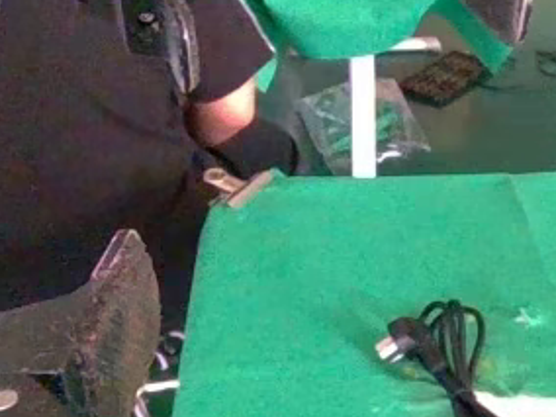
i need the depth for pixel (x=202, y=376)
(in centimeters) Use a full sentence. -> The camera sees pixel (x=202, y=376) at a depth of 72 cm.
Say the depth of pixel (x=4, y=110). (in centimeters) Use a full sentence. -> Relative to the camera, pixel (x=4, y=110) sits at a depth of 98 cm.
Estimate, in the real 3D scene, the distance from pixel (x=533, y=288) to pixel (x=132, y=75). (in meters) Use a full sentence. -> As the crow flies, pixel (x=533, y=288) to pixel (x=132, y=75) is 0.52 m.
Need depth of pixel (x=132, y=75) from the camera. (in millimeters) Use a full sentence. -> Seen from the camera, pixel (x=132, y=75) lies at a depth of 1005 mm.
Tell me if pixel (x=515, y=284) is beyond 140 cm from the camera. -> nope
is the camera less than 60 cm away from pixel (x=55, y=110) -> nope
